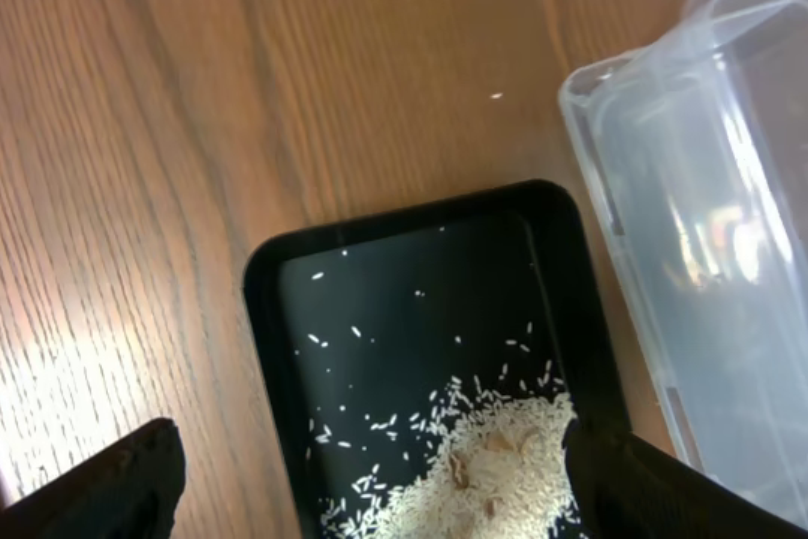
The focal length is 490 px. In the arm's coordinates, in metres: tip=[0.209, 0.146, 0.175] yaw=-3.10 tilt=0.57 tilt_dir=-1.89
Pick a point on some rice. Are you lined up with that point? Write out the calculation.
Rice: at (490, 472)
Where the gripper would land: (296, 353)
Error right in the picture ≈ 0.114 m
Error up in the picture ≈ -0.070 m
Picture right, in the arm's axes = (cos(yaw), sin(yaw)) = (cos(-3.10), sin(-3.10)) = (-0.999, -0.042)
Picture up, in the arm's axes = (-sin(yaw), cos(yaw)) = (0.042, -0.999)
Move = error right * picture right + error up * picture up = 0.114 * (-0.999, -0.042) + (-0.070) * (0.042, -0.999) = (-0.117, 0.065) m
Target = tip + move = (0.209, 0.146) + (-0.117, 0.065) = (0.092, 0.211) m
Distance to move = sqrt((-0.117)^2 + 0.065^2) = 0.134 m
Lined up (within 0.02 m)? 0.134 >= 0.02, so no
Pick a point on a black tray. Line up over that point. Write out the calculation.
Black tray: at (337, 300)
Where the gripper would land: (296, 353)
Error right in the picture ≈ 0.023 m
Error up in the picture ≈ 0.030 m
Picture right, in the arm's axes = (cos(yaw), sin(yaw)) = (cos(-3.10), sin(-3.10)) = (-0.999, -0.042)
Picture up, in the arm's axes = (-sin(yaw), cos(yaw)) = (0.042, -0.999)
Move = error right * picture right + error up * picture up = 0.023 * (-0.999, -0.042) + 0.030 * (0.042, -0.999) = (-0.022, -0.031) m
Target = tip + move = (0.209, 0.146) + (-0.022, -0.031) = (0.187, 0.115) m
Distance to move = sqrt((-0.022)^2 + (-0.031)^2) = 0.038 m
Lined up before moving (within 0.02 m)? 0.038 >= 0.02, so no
